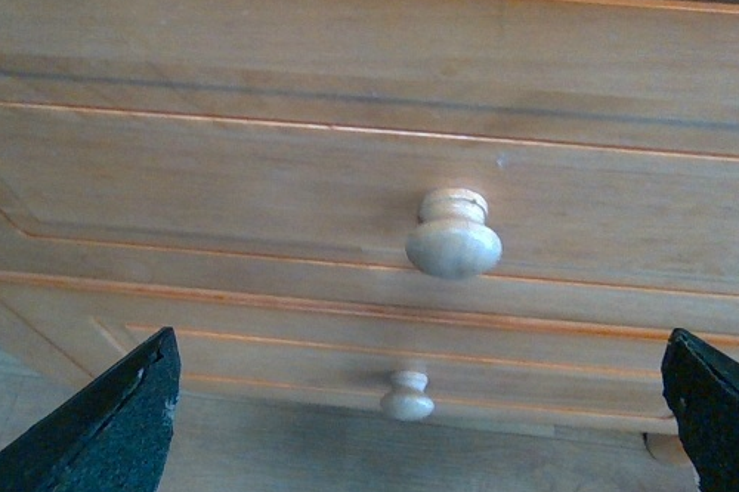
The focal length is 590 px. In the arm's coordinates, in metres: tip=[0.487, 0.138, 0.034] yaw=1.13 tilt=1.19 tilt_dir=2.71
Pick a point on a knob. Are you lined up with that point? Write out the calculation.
Knob: at (454, 247)
Spot straight below the gripper: below the image
Gap right in the image ≈ 0.016 m
Gap up in the image ≈ 0.044 m
Image right, in the arm's axes = (cos(yaw), sin(yaw)) = (cos(1.13), sin(1.13)) = (0.427, 0.904)
Image up, in the arm's axes = (-sin(yaw), cos(yaw)) = (-0.904, 0.427)
Move = gap right × image right + gap up × image up = 0.016 × (0.427, 0.904) + 0.044 × (-0.904, 0.427) = (-0.033, 0.033) m
Goal = tip + move = (0.487, 0.138) + (-0.033, 0.033) = (0.454, 0.171) m
Length of the move = √((-0.033)² + 0.033²) = 0.047 m
Lined up (within 0.02 m)? 0.047 ≥ 0.02, so no
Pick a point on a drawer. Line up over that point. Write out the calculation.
Drawer: at (253, 344)
Spot straight below the gripper: below the image
Gap right in the image ≈ -0.062 m
Gap up in the image ≈ 0.077 m
Image right, in the arm's axes = (cos(yaw), sin(yaw)) = (cos(1.13), sin(1.13)) = (0.427, 0.904)
Image up, in the arm's axes = (-sin(yaw), cos(yaw)) = (-0.904, 0.427)
Move = gap right × image right + gap up × image up = -0.062 × (0.427, 0.904) + 0.077 × (-0.904, 0.427) = (-0.096, -0.023) m
Goal = tip + move = (0.487, 0.138) + (-0.096, -0.023) = (0.391, 0.115) m
Length of the move = √((-0.096)² + (-0.023)²) = 0.099 m
Lined up to begin with (within 0.02 m)? 0.099 ≥ 0.02, so no
